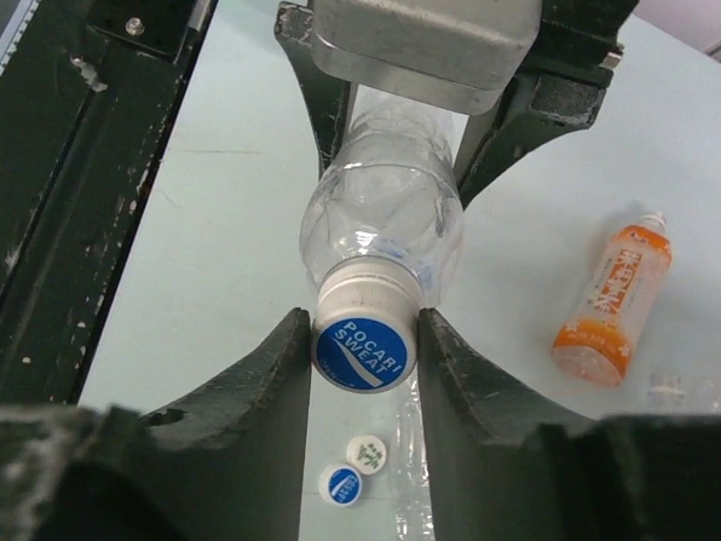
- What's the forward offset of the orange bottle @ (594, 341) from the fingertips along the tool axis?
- 154 mm
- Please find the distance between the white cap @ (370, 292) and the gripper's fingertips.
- 15 mm
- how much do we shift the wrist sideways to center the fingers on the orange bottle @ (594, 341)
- right by 204 mm
